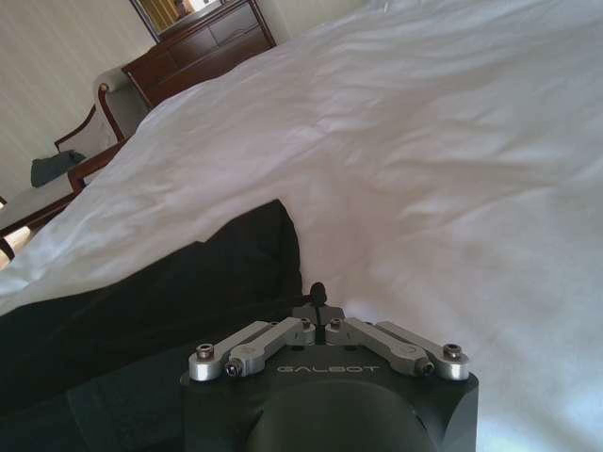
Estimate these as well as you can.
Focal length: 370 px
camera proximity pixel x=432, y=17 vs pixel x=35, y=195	pixel x=432, y=17
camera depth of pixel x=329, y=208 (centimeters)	35.2
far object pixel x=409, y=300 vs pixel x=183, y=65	pixel x=183, y=65
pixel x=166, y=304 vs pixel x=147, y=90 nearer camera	pixel x=166, y=304
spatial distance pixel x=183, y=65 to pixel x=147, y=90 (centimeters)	36.3
